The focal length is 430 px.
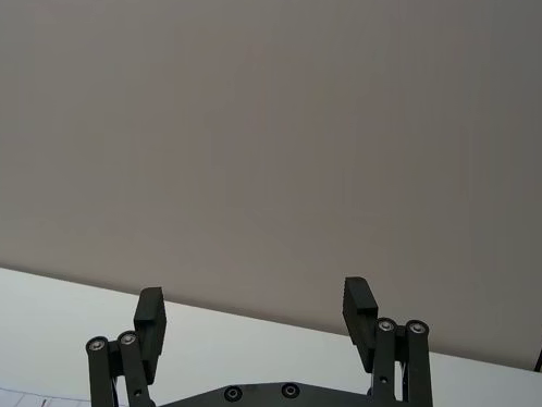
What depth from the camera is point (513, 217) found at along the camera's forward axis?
0.371m

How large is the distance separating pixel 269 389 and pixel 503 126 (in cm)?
31.3

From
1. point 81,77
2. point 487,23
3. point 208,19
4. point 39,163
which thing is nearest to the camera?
point 487,23

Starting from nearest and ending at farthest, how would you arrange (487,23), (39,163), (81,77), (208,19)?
(487,23) < (208,19) < (81,77) < (39,163)

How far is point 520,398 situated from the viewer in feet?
1.322

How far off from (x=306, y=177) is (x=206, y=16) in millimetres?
163

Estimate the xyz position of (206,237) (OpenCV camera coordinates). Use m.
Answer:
(-0.068, 0.036, 0.446)

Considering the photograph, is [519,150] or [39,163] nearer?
[519,150]

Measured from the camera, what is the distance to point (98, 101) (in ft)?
1.307

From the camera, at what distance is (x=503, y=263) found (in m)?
0.392

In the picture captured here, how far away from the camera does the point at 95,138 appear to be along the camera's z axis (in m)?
0.418

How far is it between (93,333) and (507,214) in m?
0.404

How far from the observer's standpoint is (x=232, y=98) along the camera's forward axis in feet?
1.218

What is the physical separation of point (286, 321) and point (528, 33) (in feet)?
1.120

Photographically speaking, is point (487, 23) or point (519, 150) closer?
point (487, 23)

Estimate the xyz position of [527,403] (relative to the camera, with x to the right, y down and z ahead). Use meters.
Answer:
(0.225, 0.176, 0.399)

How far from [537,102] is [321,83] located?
0.159m

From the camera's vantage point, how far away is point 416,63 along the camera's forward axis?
0.329 m

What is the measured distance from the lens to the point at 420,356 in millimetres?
136

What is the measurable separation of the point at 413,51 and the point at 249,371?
0.312 m

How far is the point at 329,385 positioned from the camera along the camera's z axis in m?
0.401

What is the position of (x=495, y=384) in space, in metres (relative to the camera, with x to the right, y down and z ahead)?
(0.206, 0.166, 0.413)

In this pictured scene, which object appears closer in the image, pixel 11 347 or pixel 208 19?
pixel 208 19
